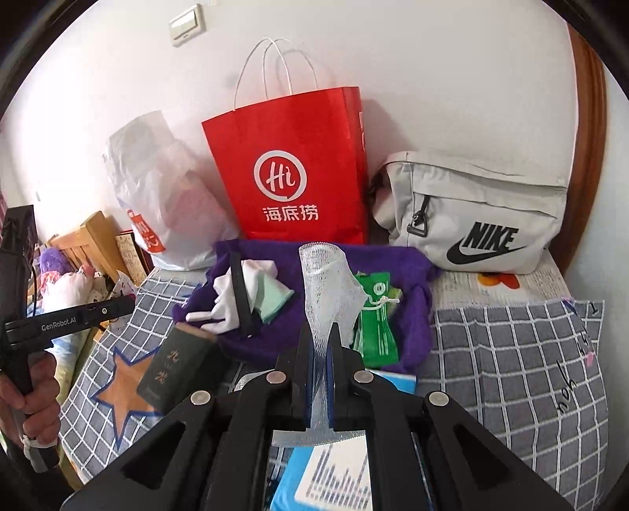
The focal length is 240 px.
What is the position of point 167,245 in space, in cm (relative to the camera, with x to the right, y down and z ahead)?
(-28.0, -4.1, 38.2)

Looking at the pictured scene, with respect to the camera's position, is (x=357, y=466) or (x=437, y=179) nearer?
(x=357, y=466)

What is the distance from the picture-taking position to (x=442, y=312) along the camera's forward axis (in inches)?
11.72

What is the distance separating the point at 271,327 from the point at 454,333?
0.814 ft

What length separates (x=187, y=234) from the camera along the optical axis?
38.6 centimetres

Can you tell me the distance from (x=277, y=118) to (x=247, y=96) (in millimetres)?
166

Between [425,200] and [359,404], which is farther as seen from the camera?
[425,200]

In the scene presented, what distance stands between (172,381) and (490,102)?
2.065ft

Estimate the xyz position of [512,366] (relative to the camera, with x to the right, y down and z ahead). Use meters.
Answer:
(0.244, 0.126, 0.215)

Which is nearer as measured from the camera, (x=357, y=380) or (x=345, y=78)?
(x=357, y=380)

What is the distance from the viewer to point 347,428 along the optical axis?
6.0 centimetres

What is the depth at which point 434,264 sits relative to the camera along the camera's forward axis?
13.81 inches

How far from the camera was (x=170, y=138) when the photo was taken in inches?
12.19

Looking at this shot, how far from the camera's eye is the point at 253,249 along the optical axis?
0.43 m

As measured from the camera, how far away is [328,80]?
1.062 feet

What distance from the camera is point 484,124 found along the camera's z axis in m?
0.30

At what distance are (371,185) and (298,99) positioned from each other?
0.20 m

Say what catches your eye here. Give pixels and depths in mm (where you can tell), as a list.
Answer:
- purple cloth (413, 322): 267 mm
- white mesh sleeve (326, 287)
